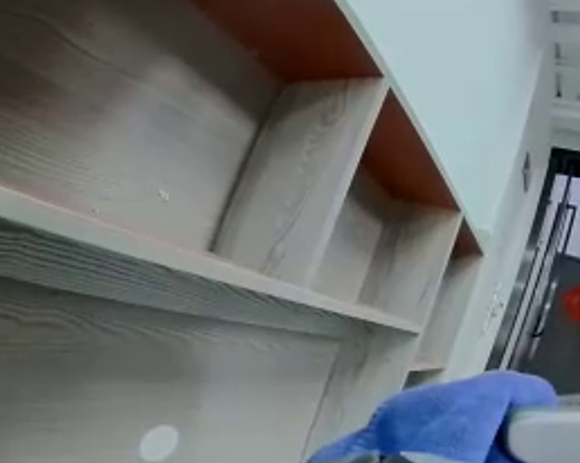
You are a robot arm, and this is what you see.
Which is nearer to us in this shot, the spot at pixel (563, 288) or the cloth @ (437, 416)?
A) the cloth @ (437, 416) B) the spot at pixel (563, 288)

A) the cloth @ (437, 416)

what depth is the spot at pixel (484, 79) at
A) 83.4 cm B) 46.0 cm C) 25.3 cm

A) 83.4 cm

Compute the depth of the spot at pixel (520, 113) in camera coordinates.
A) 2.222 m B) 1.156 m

B) 1.156 m

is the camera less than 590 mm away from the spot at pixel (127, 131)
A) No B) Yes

B) Yes

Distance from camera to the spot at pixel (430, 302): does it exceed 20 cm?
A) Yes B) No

A) Yes

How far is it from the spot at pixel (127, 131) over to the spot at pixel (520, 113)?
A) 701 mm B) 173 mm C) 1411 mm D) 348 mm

C) 1411 mm

